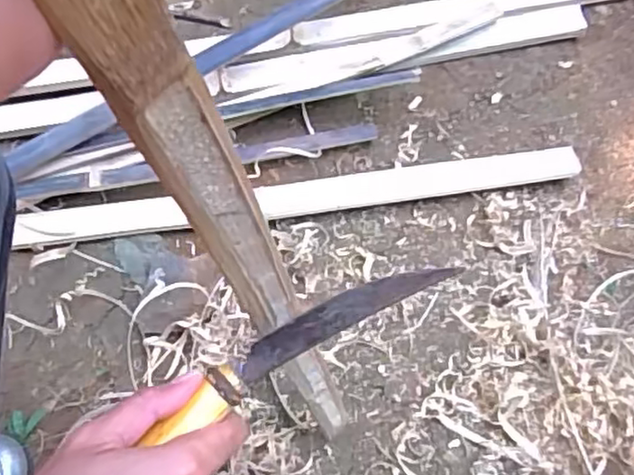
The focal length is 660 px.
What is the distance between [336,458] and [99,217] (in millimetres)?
360

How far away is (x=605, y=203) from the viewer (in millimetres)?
780

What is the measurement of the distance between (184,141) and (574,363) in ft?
1.906

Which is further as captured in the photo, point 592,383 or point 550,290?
point 550,290

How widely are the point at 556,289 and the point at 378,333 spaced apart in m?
0.201

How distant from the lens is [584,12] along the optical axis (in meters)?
0.923

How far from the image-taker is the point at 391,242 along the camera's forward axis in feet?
2.411

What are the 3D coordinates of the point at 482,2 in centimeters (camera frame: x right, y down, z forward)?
(22.0, -31.0, 90.1)

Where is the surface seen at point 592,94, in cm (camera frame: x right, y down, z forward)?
(35.3, -18.2, 87.1)

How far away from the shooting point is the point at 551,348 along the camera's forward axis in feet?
2.177

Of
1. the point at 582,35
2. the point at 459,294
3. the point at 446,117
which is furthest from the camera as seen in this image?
the point at 582,35

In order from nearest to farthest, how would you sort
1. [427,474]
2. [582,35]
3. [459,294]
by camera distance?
[427,474], [459,294], [582,35]

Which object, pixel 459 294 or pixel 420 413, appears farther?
pixel 459 294

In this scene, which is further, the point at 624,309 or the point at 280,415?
the point at 624,309

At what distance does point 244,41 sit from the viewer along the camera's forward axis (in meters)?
0.789

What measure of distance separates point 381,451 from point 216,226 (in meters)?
0.448

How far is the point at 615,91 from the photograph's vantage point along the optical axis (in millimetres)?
878

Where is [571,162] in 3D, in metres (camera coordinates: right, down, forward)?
(0.290, -0.084, 0.768)

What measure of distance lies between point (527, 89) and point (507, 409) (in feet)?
1.419

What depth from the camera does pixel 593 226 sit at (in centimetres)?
76.1

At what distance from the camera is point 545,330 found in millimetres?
661

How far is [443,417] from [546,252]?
0.226 m

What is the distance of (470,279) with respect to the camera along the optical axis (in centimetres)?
71.2
